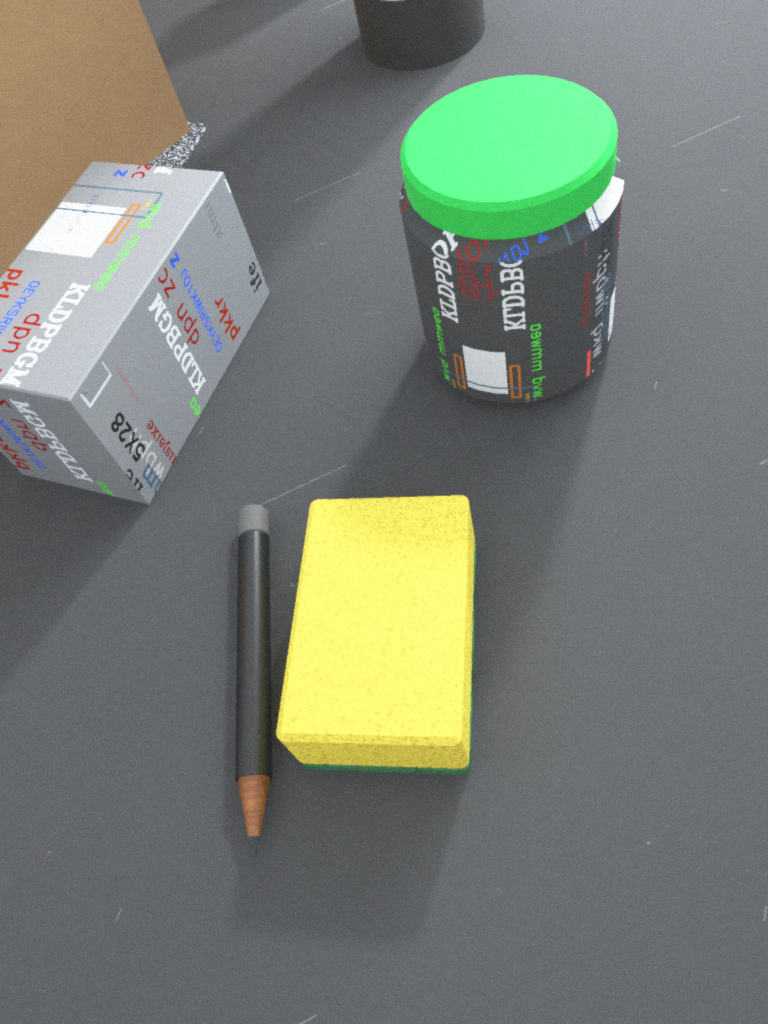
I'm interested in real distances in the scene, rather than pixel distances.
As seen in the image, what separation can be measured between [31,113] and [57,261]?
0.141m

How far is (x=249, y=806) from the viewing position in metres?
0.264

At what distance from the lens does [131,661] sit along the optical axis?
311mm

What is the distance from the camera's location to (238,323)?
385 mm

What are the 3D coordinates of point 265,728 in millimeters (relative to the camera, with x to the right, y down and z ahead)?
(-40, 73, 277)

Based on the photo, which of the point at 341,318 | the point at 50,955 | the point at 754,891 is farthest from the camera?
the point at 341,318

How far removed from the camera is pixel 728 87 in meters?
0.430

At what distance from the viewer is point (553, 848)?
251 mm

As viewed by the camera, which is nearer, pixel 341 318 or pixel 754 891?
pixel 754 891

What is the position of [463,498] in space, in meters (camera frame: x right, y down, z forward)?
(0.027, -0.005, 0.283)

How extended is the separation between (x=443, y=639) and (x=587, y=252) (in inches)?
5.52

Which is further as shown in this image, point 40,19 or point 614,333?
point 40,19

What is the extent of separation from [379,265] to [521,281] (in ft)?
0.452

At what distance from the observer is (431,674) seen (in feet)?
0.823

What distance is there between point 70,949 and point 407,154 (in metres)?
0.282

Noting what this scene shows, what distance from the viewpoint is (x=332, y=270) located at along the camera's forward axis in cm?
40.8

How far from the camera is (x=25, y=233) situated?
450mm
